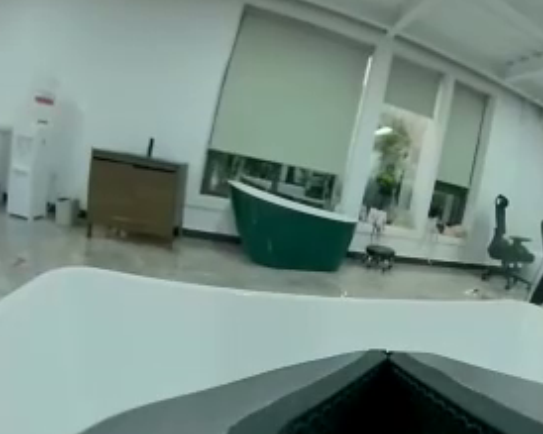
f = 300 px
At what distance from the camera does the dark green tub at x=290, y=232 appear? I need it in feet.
8.5 ft
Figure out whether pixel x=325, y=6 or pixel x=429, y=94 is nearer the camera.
pixel x=325, y=6
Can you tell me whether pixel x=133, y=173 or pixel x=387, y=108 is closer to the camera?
pixel x=133, y=173
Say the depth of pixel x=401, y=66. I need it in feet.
10.0 ft
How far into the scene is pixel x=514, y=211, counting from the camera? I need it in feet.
11.0 ft
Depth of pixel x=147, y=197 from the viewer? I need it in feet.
8.5 ft
